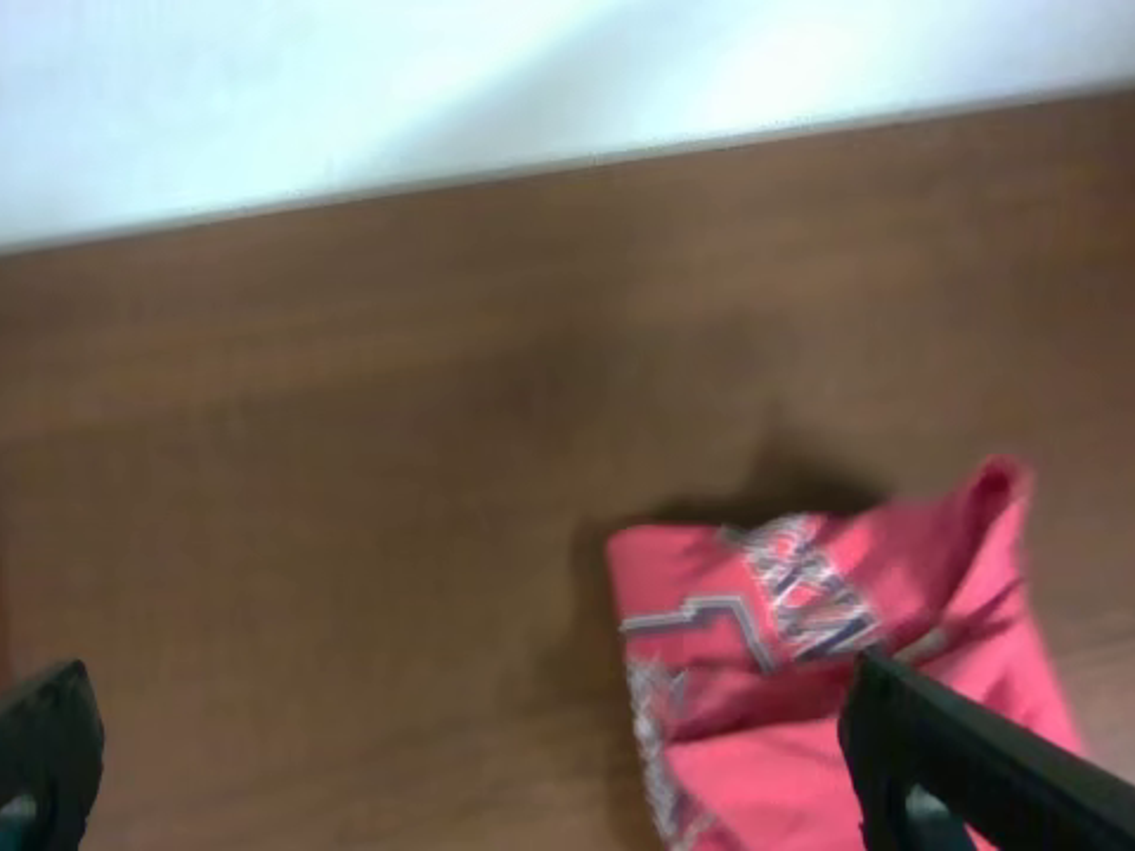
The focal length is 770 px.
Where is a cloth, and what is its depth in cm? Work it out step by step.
Location: (750, 606)
Edge pixels: (633, 708), (1035, 633)
Size in pixels = sqrt((1035 - 633)^2 + (708 - 633)^2) = 409 px
Physical size: about 21.9 cm
Distance from the camera = focal length * physical size / size in pixels = 770 * 21.9 / 409 = 41.2 cm
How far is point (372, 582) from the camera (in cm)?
45.6
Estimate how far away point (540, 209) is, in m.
0.572
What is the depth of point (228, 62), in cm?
44.8
